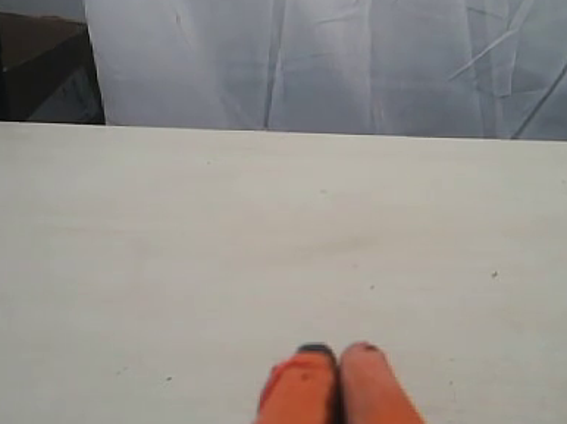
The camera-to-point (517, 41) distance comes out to 77 cm.
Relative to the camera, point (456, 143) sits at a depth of 67 cm.
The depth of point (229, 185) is 61 cm.
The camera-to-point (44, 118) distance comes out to 94 cm.
